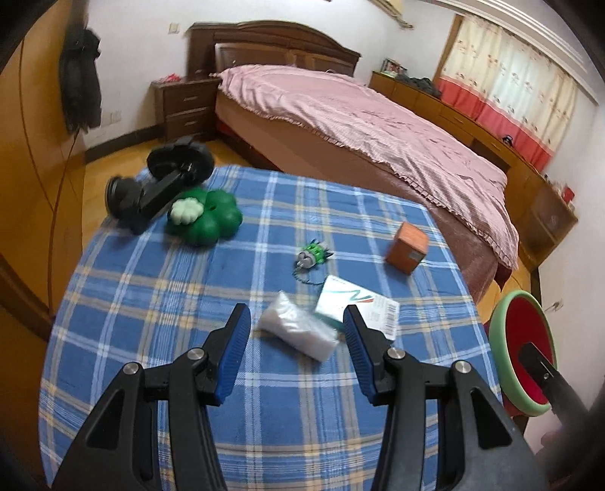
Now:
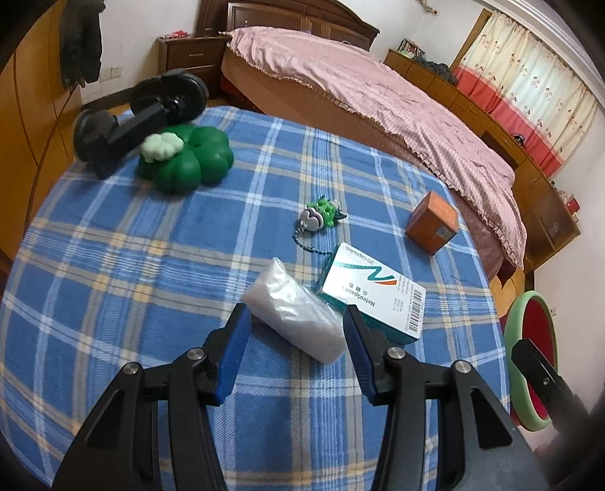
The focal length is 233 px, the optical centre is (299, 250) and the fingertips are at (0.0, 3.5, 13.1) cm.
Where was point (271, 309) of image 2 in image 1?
[280, 325]
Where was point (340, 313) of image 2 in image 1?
[330, 325]
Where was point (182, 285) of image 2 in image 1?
[216, 315]
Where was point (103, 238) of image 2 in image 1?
[148, 283]
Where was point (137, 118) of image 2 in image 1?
[160, 185]
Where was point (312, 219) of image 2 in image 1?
[306, 259]
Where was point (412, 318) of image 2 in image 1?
[387, 326]
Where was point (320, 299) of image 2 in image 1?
[314, 317]
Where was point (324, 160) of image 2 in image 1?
[314, 207]
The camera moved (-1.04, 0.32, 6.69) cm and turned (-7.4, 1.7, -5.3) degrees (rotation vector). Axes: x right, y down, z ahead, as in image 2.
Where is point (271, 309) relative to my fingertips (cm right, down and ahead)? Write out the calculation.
Match in image 1: (280, 325)
Lens distortion: too large to triangulate
Estimated depth: about 13.1 cm
Right of the camera: about -1.7 cm
Down from the camera: about 3.4 cm
From the fingertips = (right, down, depth) - fingertips = (-1.7, 3.4, 13.1) - (0.0, 3.5, 13.1) = (-1.7, -0.1, 0.0) cm
Would the fingertips close on that exact spot? yes
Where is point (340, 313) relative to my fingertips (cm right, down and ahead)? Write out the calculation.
Match in image 1: (330, 325)
Lens distortion: small
With the camera's turn undone = (330, 325) rotated by (7.4, -1.7, 5.3) degrees = (317, 295)
Parallax in x = 317 - 340 = -23 px
Pixels from centre = 317 - 299 = 18 px
Depth = (focal length * move right - pixels from centre * move ahead) / parallax = (233 * (-1.04) - 18 * 6.69) / (-23) = (-242.32 - 120.42) / (-23) = -362.74 / (-23) = 15.8 cm
Right of the camera: about 2.8 cm
Down from the camera: about 4.4 cm
From the fingertips = (right, down, depth) - fingertips = (2.8, 4.4, 15.8) - (0.0, 3.5, 13.1) = (2.8, 0.9, 2.7) cm
Would the fingertips close on that exact spot? no
